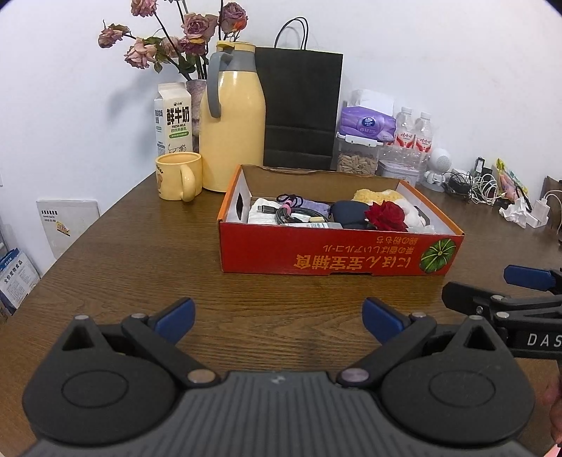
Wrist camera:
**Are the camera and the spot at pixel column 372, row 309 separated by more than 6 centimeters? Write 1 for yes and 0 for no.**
1

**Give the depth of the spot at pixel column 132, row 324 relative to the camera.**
8.1 centimeters

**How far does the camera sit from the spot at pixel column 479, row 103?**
60.1 centimeters

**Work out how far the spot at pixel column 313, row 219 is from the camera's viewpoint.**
40.2 centimeters

